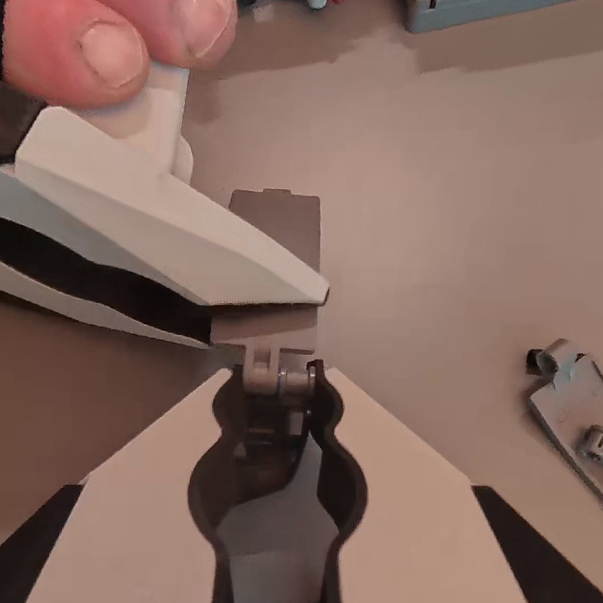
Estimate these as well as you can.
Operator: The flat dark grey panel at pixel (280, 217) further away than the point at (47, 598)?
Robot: Yes.
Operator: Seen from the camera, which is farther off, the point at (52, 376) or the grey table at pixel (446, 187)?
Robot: grey table at pixel (446, 187)
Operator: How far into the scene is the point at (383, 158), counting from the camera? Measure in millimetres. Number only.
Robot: 209
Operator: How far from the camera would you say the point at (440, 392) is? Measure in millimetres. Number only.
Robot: 172
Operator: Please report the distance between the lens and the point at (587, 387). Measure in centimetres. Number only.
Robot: 16.7
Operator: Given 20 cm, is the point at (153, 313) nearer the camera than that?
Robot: Yes.
